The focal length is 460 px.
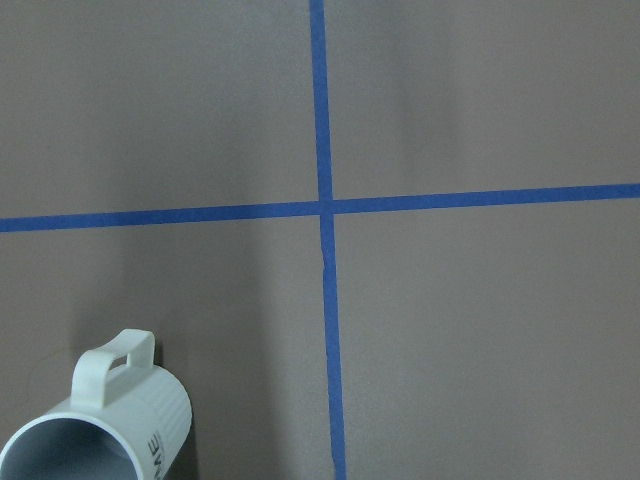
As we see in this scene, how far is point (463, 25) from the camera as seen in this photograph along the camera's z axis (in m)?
0.32

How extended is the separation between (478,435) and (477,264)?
0.413ft

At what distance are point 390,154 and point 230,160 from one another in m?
0.11

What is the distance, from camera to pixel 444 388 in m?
0.34

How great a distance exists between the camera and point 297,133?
0.33m

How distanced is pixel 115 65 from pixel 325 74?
149mm

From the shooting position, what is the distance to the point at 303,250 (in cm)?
33.3

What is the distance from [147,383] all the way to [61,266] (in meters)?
0.11

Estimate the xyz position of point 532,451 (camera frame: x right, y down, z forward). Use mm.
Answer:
(155, 156, 338)

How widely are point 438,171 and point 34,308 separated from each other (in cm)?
31.1

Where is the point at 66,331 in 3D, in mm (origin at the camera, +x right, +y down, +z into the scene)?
(-188, 69, 341)

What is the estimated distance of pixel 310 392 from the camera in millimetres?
339

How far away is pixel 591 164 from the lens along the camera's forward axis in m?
0.32

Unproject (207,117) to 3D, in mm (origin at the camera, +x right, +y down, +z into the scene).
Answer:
(-81, -86, 328)

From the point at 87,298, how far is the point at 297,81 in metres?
0.22

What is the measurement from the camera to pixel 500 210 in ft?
1.07

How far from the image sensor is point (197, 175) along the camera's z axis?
1.086ft

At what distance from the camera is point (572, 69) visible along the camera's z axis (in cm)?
32.0
